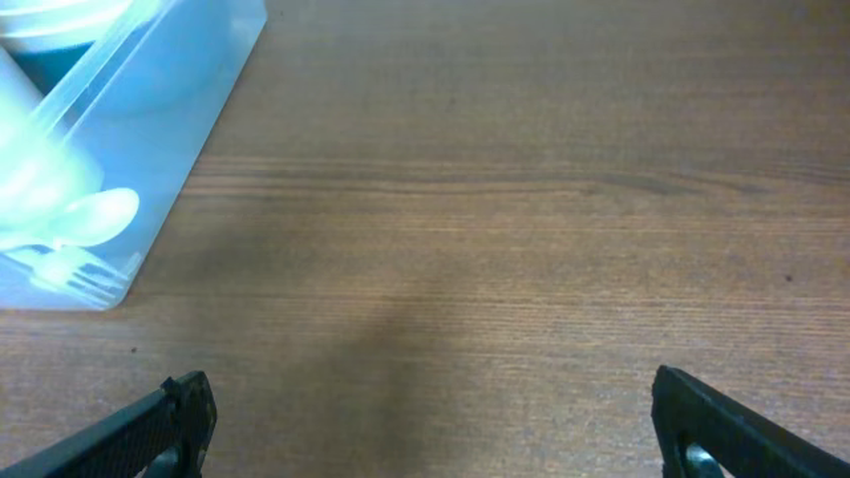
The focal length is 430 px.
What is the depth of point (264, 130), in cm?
30.7
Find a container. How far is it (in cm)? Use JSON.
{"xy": [130, 108], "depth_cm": 22.5}
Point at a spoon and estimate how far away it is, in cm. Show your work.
Location: (93, 219)
Edges: (63, 210), (80, 246)
Size in the image = sqrt((80 - 63)^2 + (246 - 210)^2) = 40 px
Actual size: about 1.9 cm
Distance = focal length * actual size / size in the image = 430 * 1.9 / 40 = 20.4 cm
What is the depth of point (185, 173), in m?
0.282
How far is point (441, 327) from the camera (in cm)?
21.7
